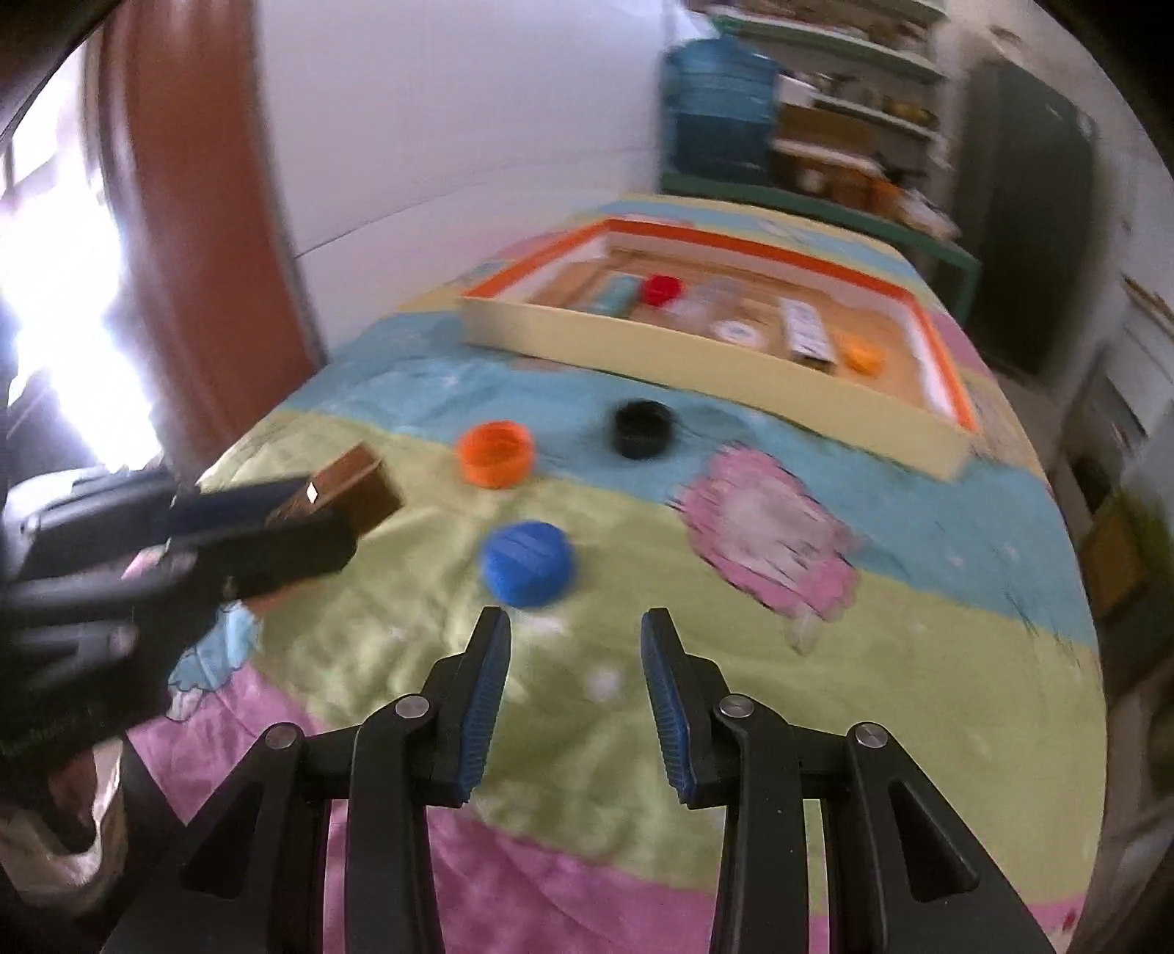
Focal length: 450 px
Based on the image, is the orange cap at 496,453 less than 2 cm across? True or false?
false

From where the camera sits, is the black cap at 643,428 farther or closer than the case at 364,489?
farther

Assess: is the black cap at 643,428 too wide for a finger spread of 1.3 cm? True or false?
true

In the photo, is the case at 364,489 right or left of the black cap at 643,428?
left

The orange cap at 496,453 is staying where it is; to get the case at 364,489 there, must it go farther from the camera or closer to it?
farther

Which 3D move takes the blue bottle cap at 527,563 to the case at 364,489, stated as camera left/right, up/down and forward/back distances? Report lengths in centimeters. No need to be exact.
left 4 cm, up 2 cm, back 3 cm

